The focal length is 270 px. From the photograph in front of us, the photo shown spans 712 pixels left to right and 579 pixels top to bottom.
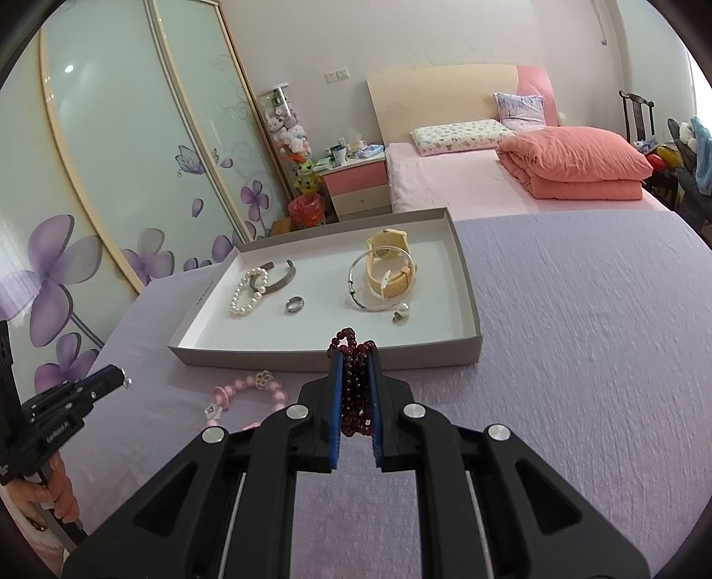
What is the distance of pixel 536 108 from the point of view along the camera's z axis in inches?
54.32

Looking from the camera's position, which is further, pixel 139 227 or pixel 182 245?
pixel 182 245

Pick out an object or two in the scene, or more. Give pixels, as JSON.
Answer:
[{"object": "dark red bead bracelet", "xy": [355, 387]}]

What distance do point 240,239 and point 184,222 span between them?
1.491 ft

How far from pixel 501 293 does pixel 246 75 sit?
2.399 m

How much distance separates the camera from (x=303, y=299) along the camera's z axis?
12.47 inches

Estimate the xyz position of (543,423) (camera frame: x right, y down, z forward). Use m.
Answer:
(0.133, 0.094, 0.142)

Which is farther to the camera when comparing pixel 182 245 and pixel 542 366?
pixel 182 245

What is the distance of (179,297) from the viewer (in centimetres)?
42.3

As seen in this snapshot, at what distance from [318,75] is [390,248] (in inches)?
81.61

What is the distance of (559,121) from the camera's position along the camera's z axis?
1.438 m

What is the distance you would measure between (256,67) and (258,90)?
0.214m

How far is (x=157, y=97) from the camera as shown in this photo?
843mm

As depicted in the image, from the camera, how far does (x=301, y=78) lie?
5.304 feet

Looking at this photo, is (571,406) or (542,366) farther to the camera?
(542,366)

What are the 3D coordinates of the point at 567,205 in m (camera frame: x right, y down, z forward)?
(0.851, -0.339, 0.820)

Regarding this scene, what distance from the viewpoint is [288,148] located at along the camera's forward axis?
1831mm

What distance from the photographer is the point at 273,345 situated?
27.3 cm
